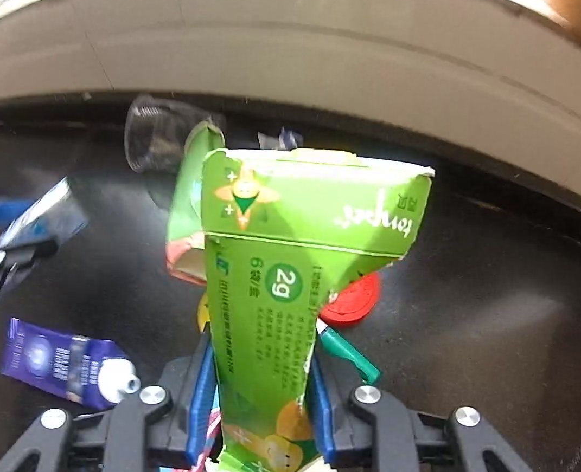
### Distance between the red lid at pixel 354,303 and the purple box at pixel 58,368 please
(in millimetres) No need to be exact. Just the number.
216

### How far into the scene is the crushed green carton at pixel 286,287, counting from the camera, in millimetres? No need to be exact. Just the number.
80

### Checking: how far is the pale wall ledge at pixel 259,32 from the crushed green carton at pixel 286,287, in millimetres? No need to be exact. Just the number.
198

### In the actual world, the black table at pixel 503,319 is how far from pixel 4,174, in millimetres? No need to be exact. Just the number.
538

